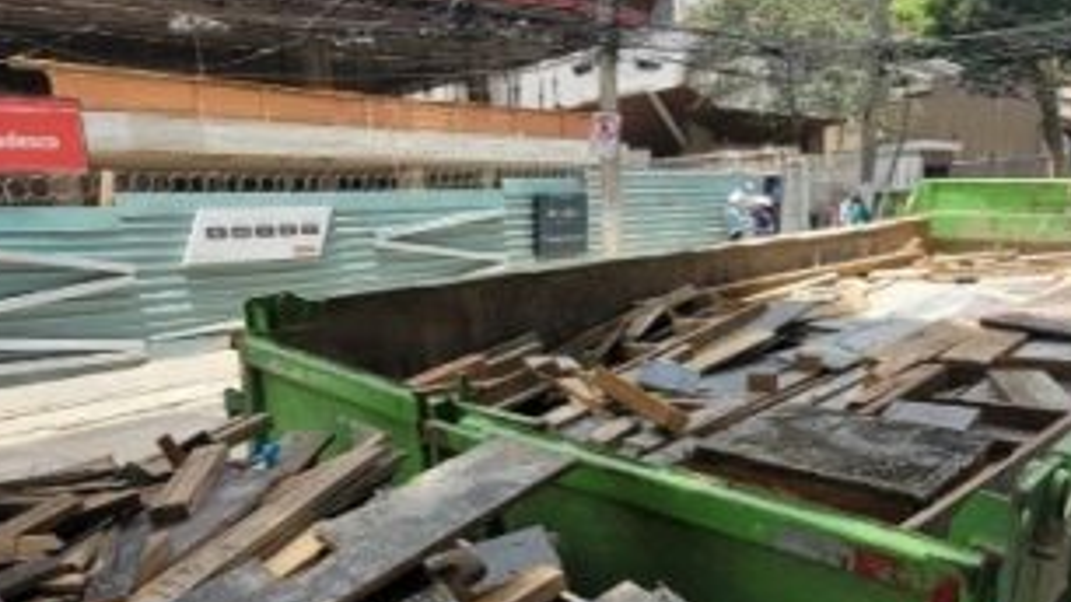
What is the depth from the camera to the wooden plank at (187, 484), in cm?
289.5
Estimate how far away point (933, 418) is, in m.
3.105
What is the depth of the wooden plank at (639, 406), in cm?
324.0
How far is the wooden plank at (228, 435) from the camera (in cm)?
349.6
